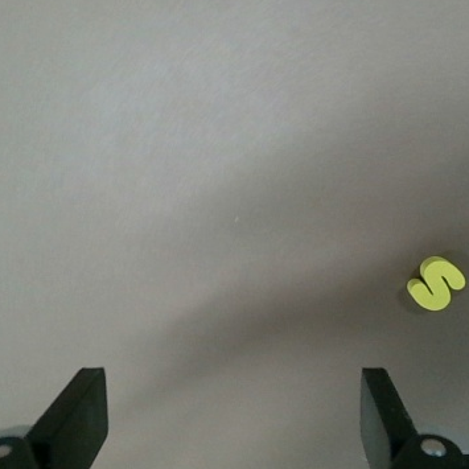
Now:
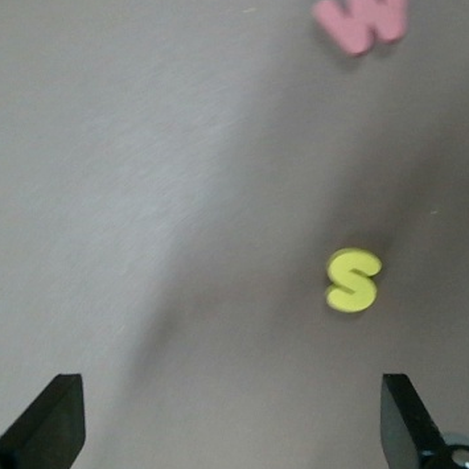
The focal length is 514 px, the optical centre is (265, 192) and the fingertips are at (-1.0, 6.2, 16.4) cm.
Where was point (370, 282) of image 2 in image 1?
[449, 292]
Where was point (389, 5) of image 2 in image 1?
out of view
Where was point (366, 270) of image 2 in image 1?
[452, 282]
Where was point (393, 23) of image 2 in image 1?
out of view
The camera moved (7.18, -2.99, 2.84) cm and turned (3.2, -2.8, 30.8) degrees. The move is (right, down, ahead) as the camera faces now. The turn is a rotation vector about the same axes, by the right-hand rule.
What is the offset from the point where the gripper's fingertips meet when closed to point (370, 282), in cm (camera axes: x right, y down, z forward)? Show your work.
In image 1: (449, 292)
Lens distortion: small
With the camera's turn undone = (449, 292) rotated by (-3.2, 2.8, -30.8) degrees = (512, 204)
Parallax in x = 512 - 370 = 142 px
Pixels from centre = 512 - 265 = 247 px
Depth = (focal length * move right - pixels from centre * move ahead) / parallax = (514 * 7.18 - 247 * 2.84) / 142 = (3690.52 - 701.48) / 142 = 2989.04 / 142 = 21.0 cm
Right of the camera = (x - centre x) * depth / focal length = (370 - 265) * 21.0 / 514 = 4.3 cm
Down from the camera = (y - centre y) * depth / focal length = (282 - 192) * 21.0 / 514 = 3.7 cm
Offset = (right, down, depth) - fingertips = (4.3, 3.7, 21.0) - (-1.0, 6.2, 16.4) = (5.3, -2.5, 4.6) cm
Between the fingers? no
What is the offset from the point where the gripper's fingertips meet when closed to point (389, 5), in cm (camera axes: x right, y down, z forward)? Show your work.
In image 1: out of view, so can't triangulate
Depth by eye ≈ 19.7 cm
Right of the camera = (x - centre x) * depth / focal length = (389 - 265) * 19.7 / 514 = 4.8 cm
Down from the camera = (y - centre y) * depth / focal length = (5 - 192) * 19.7 / 514 = -7.2 cm
Offset = (right, down, depth) - fingertips = (4.8, -7.2, 19.7) - (-1.0, 6.2, 16.4) = (5.8, -13.4, 3.3) cm
Between the fingers? no
